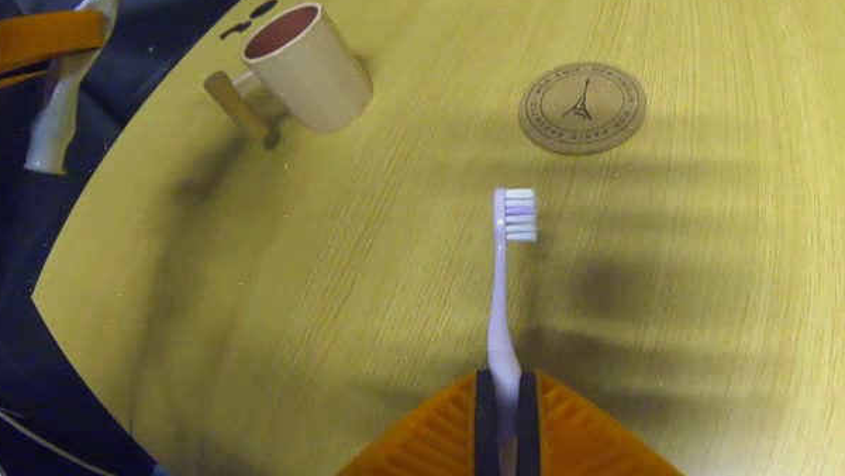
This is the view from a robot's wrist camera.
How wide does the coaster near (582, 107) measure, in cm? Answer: 9.2 centimetres
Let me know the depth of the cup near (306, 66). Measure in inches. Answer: 12.9 inches
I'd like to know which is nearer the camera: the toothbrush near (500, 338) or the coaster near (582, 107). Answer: the toothbrush
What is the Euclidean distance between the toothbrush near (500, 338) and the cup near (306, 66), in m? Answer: 0.285 metres
